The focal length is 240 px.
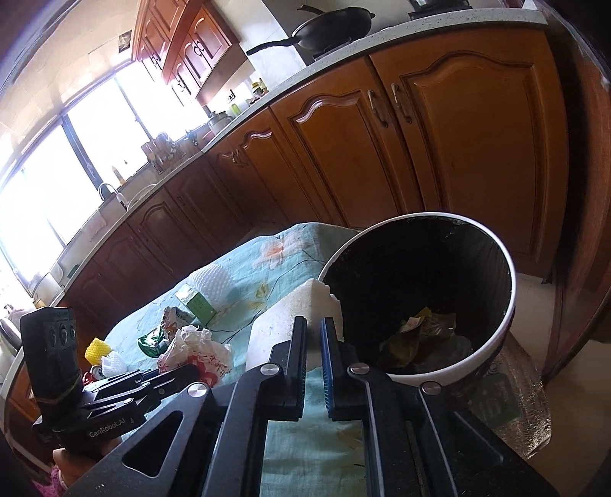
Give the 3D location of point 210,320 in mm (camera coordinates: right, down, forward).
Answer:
(-161, 93, 347)

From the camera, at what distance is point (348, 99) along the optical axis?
1.770 ft

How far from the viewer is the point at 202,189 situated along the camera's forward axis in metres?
1.469

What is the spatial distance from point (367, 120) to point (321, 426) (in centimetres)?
68.4

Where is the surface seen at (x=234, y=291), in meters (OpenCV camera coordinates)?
(-0.125, 0.048, 0.370)

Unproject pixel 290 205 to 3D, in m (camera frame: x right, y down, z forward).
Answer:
(-0.103, -0.294, 1.184)

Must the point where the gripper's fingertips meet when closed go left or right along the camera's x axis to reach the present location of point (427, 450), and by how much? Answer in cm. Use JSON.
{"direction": "right", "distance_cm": 3.4}

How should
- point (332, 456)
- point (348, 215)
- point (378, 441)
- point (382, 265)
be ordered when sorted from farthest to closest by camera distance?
point (348, 215)
point (382, 265)
point (332, 456)
point (378, 441)

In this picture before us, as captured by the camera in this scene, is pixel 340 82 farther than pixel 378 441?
Yes

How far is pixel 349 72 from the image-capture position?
1.520 feet

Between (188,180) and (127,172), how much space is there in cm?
79.0

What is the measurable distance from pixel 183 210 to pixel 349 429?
1.634 m

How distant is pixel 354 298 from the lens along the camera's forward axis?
0.929 ft

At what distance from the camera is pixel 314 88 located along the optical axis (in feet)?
1.873

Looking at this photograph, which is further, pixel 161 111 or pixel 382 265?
pixel 161 111

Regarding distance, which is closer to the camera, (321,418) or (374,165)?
(321,418)

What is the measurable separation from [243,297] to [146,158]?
1.908 m

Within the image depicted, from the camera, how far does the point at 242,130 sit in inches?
37.63

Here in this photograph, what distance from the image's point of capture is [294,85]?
1.967 feet

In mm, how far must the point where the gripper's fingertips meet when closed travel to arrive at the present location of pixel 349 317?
152

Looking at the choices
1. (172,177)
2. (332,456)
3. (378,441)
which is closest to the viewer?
(378,441)

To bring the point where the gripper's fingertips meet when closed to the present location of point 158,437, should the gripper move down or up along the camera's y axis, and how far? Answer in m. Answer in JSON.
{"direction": "down", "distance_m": 0.017}

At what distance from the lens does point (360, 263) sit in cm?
28.7

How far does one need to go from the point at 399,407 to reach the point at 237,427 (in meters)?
0.049

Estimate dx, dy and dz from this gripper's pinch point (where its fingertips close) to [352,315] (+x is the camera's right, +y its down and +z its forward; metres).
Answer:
(0.049, 0.028, 0.147)

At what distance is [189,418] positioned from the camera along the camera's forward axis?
5.3 cm

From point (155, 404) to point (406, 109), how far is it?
0.685 m
